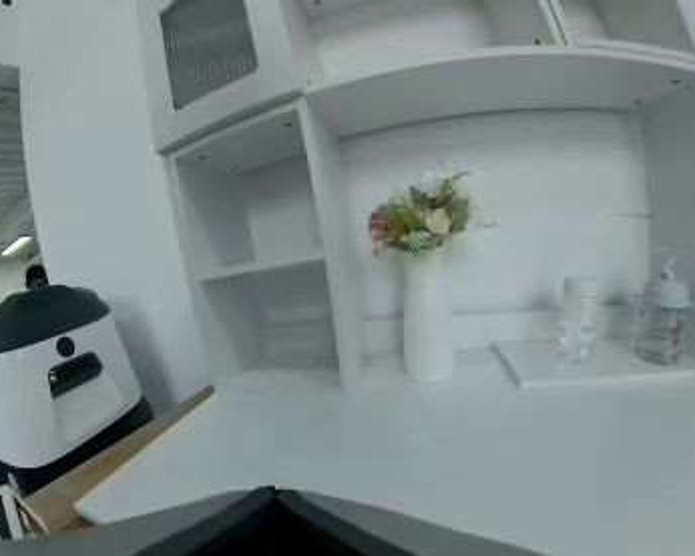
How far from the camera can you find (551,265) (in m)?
0.641

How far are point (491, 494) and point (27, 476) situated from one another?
0.897 metres

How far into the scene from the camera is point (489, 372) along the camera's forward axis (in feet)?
1.790

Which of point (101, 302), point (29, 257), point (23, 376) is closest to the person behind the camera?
point (23, 376)

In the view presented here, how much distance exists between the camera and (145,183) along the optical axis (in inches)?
32.14

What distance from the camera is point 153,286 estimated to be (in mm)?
864

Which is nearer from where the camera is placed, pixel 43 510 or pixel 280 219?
pixel 43 510

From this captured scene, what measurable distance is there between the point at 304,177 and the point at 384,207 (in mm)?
295

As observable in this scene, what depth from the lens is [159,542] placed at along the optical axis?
47mm

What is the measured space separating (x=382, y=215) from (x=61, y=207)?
1298 millimetres

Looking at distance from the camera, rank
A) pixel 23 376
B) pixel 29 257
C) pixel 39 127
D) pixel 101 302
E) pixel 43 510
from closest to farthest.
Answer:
1. pixel 43 510
2. pixel 23 376
3. pixel 101 302
4. pixel 39 127
5. pixel 29 257

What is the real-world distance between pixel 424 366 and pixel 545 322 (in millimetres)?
322

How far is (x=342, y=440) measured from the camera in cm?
38.1

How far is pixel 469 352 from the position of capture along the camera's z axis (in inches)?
25.65

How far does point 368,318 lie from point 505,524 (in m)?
0.537

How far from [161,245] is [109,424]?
559 mm

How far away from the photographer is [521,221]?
0.645 meters

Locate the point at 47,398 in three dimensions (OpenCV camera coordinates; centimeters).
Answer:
(-67.2, 24.4, 43.9)

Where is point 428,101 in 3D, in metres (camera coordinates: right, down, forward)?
(0.156, -0.326, 0.552)

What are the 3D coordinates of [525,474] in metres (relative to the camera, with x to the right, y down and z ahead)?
(0.211, 0.205, 0.284)

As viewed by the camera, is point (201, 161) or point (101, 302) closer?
point (201, 161)

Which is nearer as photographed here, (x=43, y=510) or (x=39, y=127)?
(x=43, y=510)

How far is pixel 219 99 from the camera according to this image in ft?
1.518
